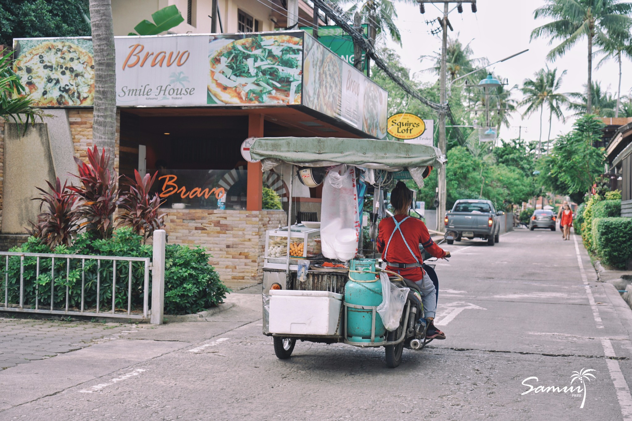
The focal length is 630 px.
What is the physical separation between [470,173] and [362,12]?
13453mm

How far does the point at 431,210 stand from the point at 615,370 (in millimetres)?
32464

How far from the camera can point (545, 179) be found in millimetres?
35594

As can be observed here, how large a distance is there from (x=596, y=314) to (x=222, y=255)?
7.23 meters

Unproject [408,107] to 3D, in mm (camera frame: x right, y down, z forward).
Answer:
(5736, -6437, 39000)

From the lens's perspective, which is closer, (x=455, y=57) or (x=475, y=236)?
(x=475, y=236)

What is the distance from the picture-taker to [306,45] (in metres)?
12.5

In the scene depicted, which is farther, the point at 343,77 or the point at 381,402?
the point at 343,77

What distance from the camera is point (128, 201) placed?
9.53 meters

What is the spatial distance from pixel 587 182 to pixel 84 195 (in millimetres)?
29239

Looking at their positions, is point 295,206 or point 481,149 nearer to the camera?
point 295,206

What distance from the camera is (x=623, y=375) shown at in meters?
6.29

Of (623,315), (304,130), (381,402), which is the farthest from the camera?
(304,130)

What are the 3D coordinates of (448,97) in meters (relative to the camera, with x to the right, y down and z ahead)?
(8.97, -7.61, 42.31)

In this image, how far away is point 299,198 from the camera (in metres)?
15.0

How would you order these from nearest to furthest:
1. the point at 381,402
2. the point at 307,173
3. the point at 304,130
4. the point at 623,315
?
1. the point at 381,402
2. the point at 307,173
3. the point at 623,315
4. the point at 304,130

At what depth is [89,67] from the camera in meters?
13.1

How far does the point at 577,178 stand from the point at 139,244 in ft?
93.5

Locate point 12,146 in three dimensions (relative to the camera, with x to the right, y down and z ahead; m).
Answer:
(-6.30, -1.32, 12.99)

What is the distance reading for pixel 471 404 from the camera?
206 inches

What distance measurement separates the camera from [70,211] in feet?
29.9

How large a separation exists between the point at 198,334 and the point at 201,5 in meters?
14.1

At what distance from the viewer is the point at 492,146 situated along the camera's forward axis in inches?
2400
